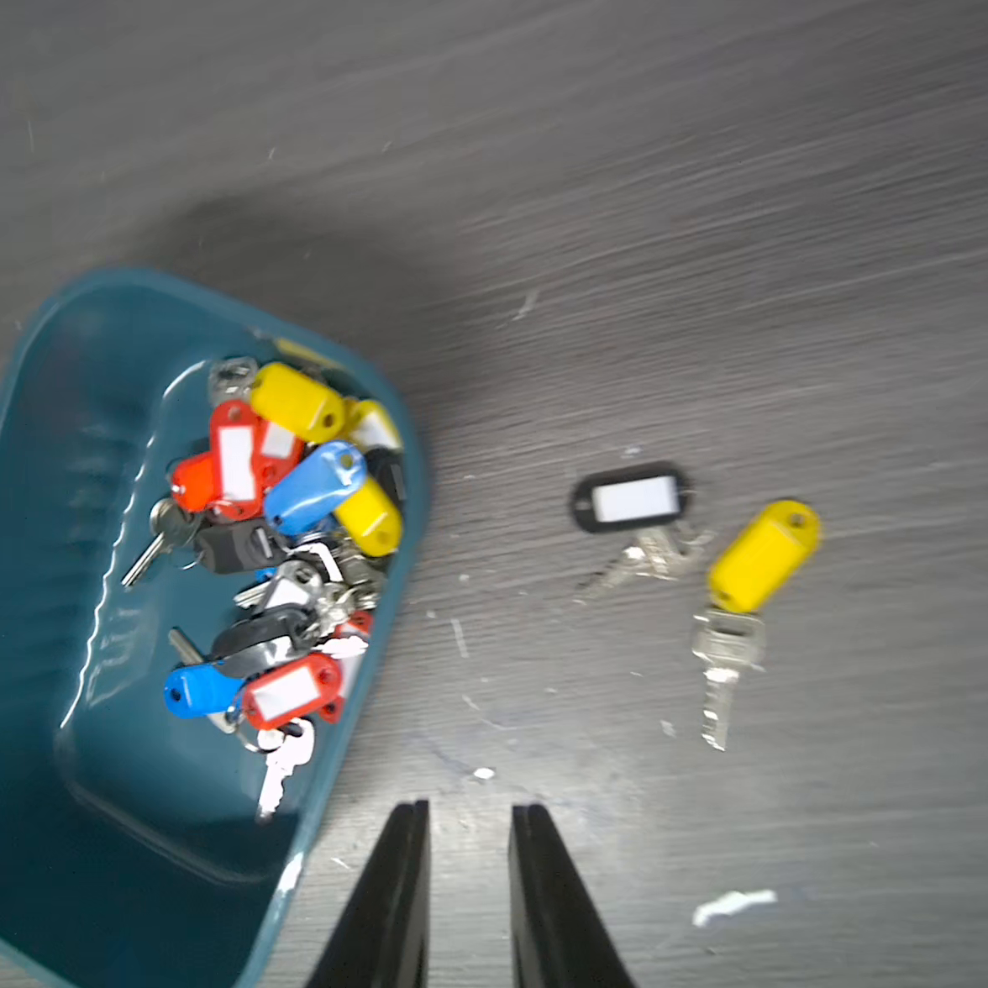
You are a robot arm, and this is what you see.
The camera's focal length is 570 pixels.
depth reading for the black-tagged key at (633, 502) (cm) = 23
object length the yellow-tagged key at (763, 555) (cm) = 5
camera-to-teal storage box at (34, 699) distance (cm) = 26
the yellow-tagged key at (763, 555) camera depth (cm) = 22
